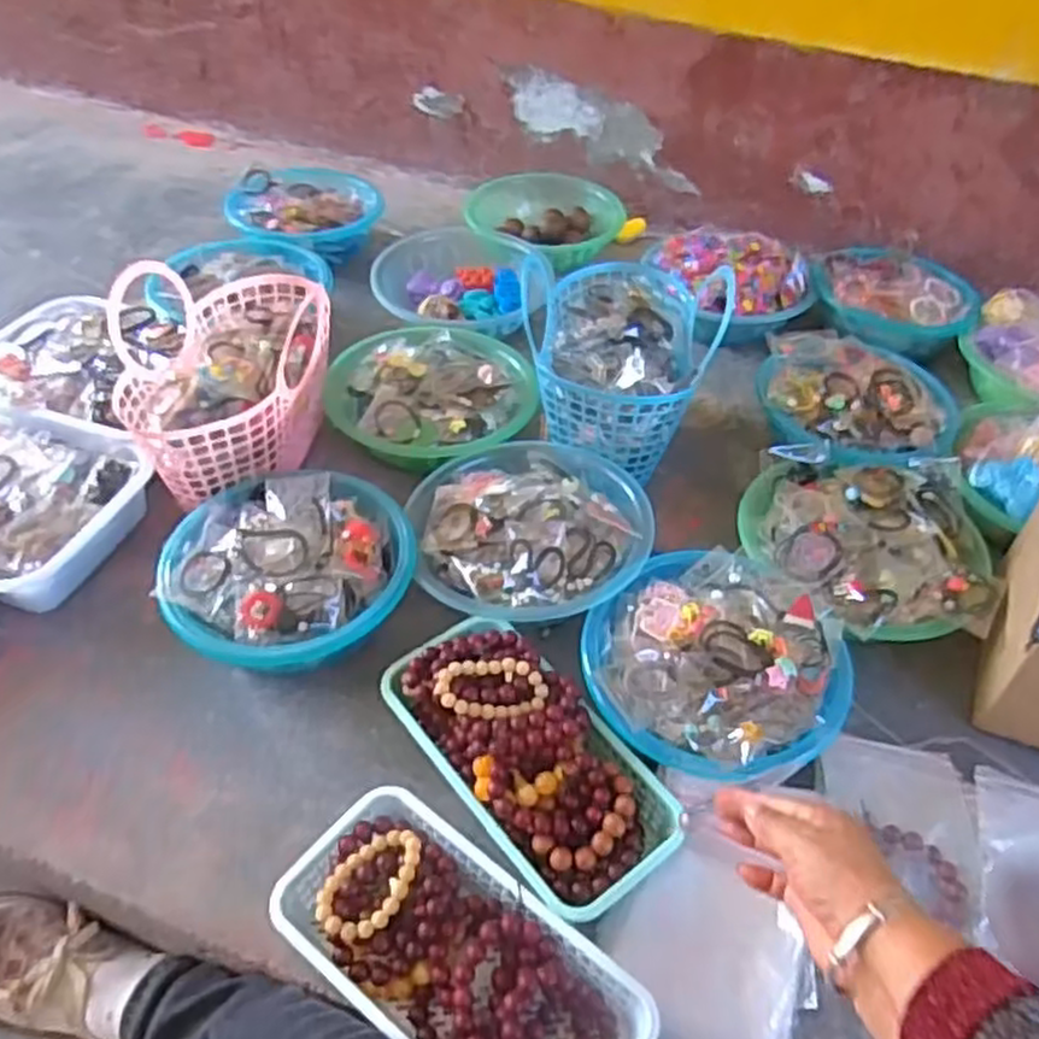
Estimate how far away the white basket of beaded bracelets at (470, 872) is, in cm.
60.7
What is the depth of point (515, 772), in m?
0.662
